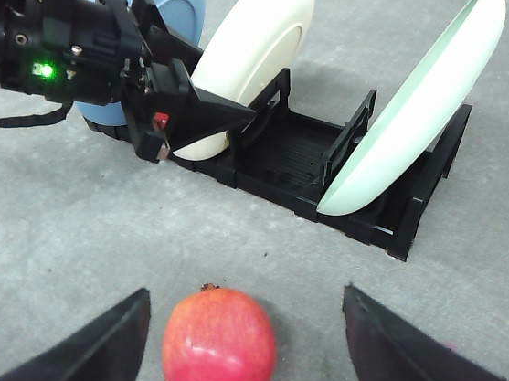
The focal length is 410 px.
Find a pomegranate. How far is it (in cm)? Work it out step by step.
Pixel: (220, 350)
Edge pixels: (162, 340), (275, 363)
Size in pixels = sqrt((275 - 162)^2 + (363 - 340)^2) = 115 px
Actual size: about 7.5 cm
Distance from the camera = focal length * actual size / size in pixels = 410 * 7.5 / 115 = 26.7 cm
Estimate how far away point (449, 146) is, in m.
0.319
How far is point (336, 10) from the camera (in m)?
0.623
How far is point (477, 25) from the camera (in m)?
0.229
